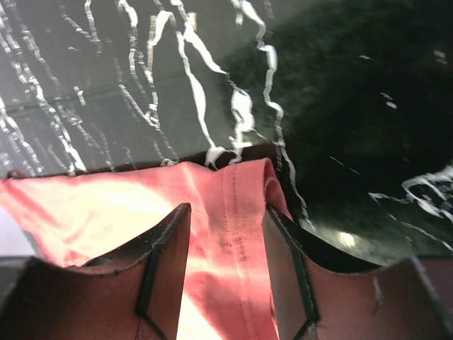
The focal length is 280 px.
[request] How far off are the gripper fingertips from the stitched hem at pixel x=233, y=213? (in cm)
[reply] Roughly 0.5 cm.
